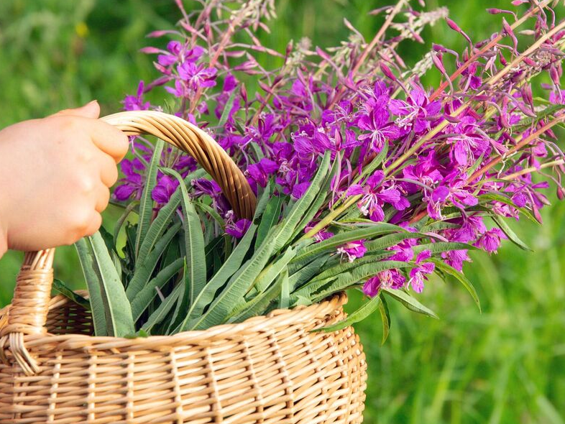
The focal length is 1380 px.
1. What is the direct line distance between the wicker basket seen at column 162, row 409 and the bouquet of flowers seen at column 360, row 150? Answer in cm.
21.8
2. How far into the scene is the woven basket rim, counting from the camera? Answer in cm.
75.3
